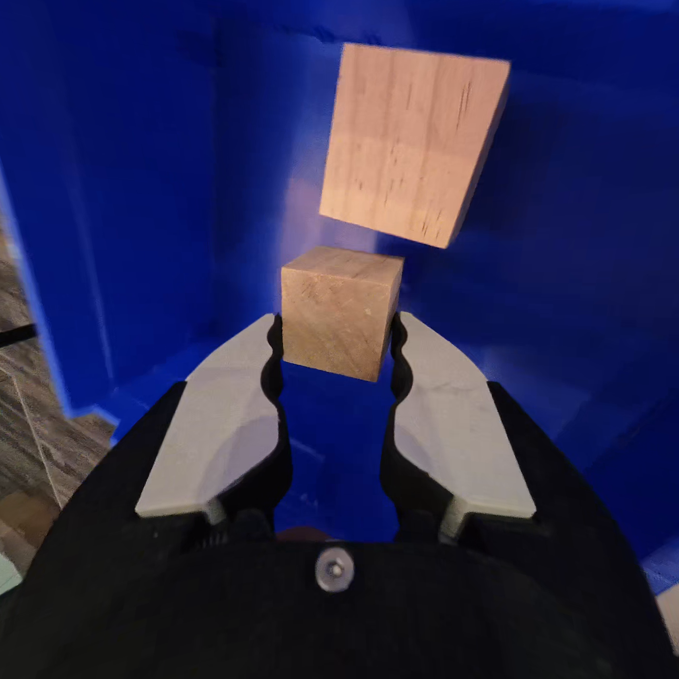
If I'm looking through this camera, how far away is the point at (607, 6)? 8.1 cm
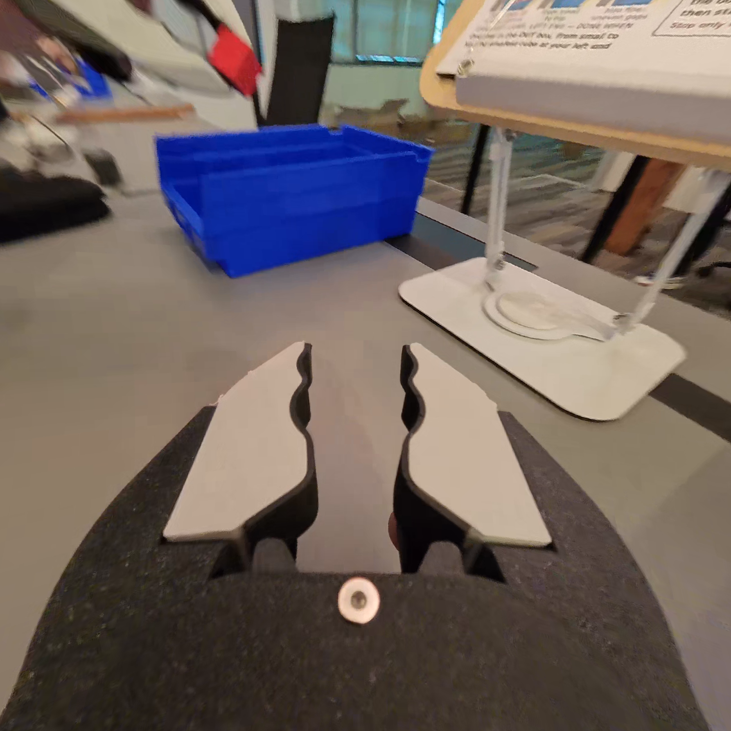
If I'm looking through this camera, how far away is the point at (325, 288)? 35.9 cm
